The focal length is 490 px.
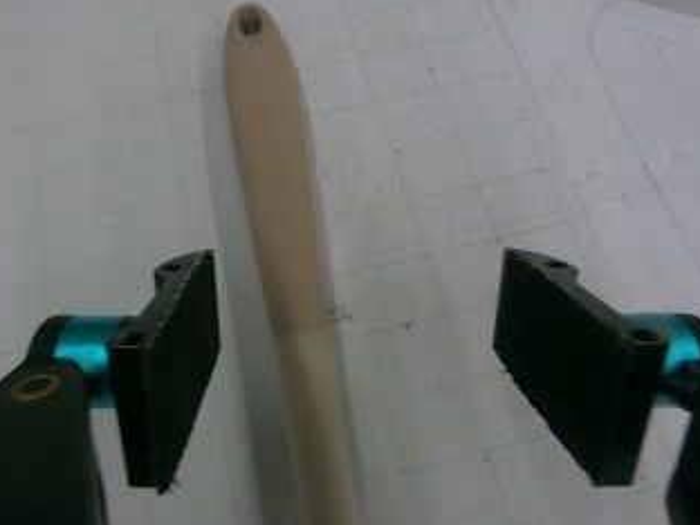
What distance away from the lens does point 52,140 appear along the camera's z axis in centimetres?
16.2

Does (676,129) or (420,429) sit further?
(676,129)

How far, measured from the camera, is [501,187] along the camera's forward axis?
0.532 ft

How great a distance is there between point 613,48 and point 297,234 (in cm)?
13.4

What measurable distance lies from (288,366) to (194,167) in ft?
0.246

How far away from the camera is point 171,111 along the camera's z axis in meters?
0.166

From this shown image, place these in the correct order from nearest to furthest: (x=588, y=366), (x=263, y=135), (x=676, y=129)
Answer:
(x=588, y=366) → (x=263, y=135) → (x=676, y=129)

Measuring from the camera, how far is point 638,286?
0.504 ft

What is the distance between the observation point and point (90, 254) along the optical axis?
148 mm

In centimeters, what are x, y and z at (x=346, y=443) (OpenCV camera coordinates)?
(-0.1, 5.0, 13.4)

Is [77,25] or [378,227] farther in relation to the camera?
[77,25]

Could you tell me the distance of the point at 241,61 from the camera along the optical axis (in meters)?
0.159

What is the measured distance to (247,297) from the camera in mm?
146

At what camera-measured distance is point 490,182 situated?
163 mm

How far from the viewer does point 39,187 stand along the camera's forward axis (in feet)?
0.511

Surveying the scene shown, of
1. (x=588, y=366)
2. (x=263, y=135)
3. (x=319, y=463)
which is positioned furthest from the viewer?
(x=263, y=135)

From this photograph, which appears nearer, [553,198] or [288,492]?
[288,492]

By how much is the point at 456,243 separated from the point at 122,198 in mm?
109

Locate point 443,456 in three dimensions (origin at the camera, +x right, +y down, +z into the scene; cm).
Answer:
(2.5, 5.3, 13.5)

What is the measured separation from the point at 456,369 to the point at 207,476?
0.248 ft

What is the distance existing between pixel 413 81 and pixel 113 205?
0.365 ft

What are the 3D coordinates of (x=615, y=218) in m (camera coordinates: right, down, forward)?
(0.083, -0.014, 0.161)

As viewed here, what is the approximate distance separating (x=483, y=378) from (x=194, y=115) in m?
0.127
